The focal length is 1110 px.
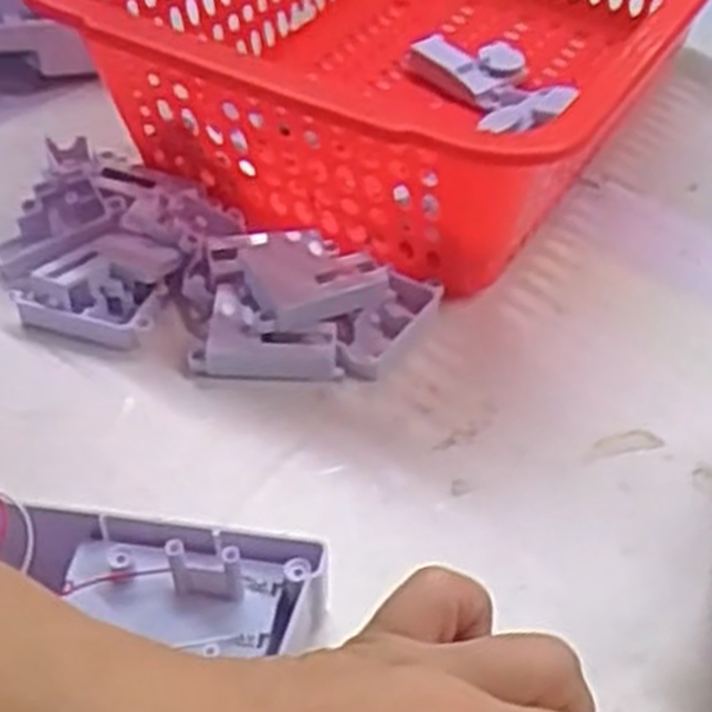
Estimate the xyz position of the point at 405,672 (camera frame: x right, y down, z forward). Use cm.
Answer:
(1.1, 7.0, 24.1)

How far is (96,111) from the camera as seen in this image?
0.508 m

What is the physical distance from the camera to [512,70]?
1.741 ft

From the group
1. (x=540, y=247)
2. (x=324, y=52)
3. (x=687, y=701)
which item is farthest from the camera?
(x=324, y=52)

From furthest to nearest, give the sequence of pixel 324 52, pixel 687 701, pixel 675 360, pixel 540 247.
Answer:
pixel 324 52
pixel 540 247
pixel 675 360
pixel 687 701

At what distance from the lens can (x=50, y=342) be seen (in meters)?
0.411

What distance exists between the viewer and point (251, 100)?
395 mm

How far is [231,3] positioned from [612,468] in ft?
0.918

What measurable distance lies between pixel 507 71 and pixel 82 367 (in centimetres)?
25.5

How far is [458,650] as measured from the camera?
25.3 centimetres

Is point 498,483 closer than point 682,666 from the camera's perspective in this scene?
No

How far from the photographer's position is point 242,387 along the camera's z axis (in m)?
0.396

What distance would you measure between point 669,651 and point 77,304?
0.788 ft

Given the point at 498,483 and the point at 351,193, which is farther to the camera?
the point at 351,193

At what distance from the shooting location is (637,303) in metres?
0.431

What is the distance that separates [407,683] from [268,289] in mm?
195

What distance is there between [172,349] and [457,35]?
27.8 cm

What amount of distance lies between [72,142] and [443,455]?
0.226 meters

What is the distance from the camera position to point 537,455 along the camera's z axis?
0.372 metres

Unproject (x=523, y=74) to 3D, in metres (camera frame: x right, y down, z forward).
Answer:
(0.081, -0.136, 0.532)

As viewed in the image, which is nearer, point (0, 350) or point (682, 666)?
point (682, 666)

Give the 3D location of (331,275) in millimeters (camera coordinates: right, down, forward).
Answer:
(-8, -29, 402)

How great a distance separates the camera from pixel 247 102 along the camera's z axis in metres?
0.397
